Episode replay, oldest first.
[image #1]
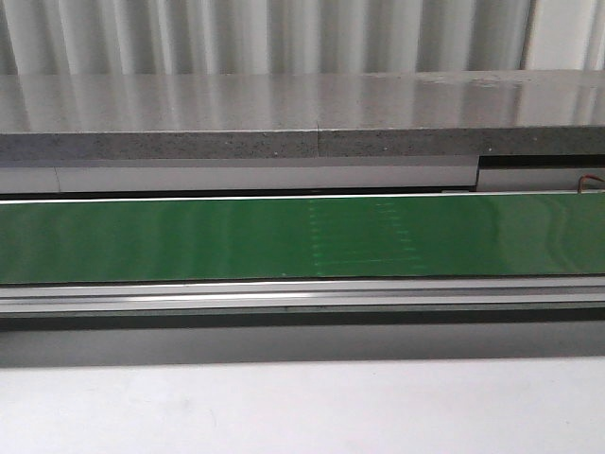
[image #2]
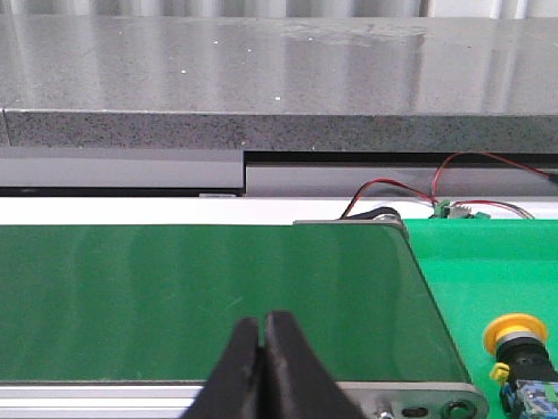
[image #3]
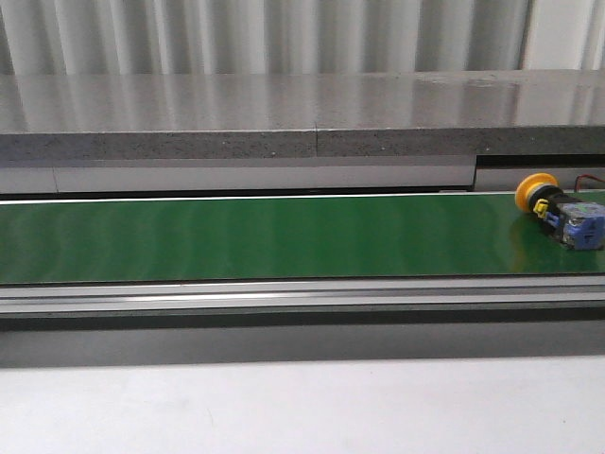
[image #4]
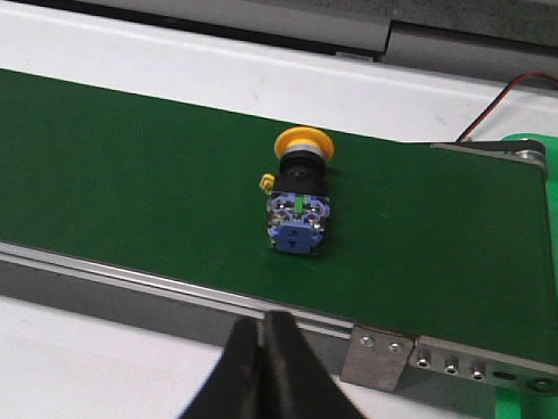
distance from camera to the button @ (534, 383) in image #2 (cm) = 31.5
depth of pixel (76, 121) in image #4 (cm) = 39.3
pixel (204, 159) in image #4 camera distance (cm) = 37.7
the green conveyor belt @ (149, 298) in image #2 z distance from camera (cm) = 31.4
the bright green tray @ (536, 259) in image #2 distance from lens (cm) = 47.8
